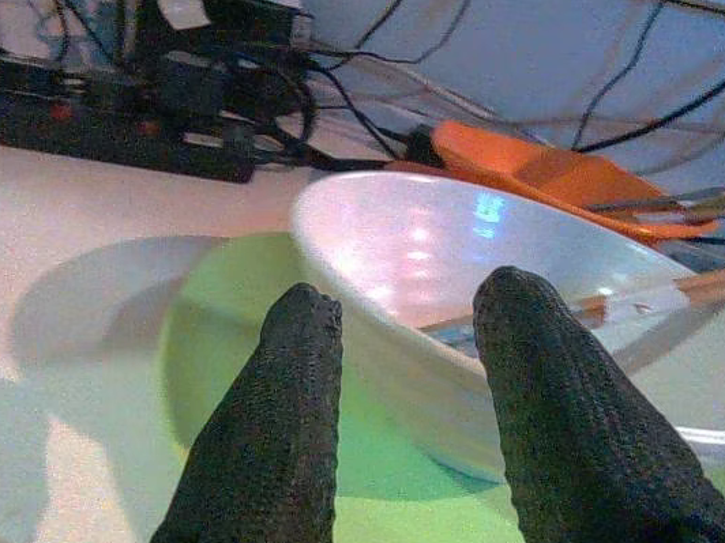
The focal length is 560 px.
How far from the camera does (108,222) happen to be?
289 millimetres

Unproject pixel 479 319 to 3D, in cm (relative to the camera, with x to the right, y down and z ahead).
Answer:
(2.1, 0.9, 9.8)

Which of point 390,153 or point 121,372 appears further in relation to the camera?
point 390,153

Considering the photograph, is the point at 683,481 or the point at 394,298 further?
the point at 394,298

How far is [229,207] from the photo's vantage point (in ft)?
1.13

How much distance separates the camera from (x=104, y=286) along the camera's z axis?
0.772ft

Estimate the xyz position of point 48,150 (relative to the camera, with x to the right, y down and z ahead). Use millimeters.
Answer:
(-200, -77, 347)

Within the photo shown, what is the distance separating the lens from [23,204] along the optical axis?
0.29 meters

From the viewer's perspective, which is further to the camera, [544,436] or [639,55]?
[639,55]

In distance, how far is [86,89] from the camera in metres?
0.36

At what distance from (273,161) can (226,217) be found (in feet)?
0.36

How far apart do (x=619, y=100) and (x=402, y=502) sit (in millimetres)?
458

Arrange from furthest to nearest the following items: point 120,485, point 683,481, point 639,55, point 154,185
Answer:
point 639,55 > point 154,185 > point 120,485 > point 683,481

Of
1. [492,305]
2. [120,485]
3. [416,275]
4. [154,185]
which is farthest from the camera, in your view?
[154,185]

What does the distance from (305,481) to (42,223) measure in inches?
10.38

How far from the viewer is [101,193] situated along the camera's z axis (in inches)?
12.66

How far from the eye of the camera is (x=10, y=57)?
1.159ft

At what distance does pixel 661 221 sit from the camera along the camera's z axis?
0.35 m

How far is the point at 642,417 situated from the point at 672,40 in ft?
1.67

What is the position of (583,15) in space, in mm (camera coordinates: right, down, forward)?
(197, -228, 478)

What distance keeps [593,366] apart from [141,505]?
0.427 ft

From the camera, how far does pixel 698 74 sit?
0.46m

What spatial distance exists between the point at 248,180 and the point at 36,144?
0.13 metres
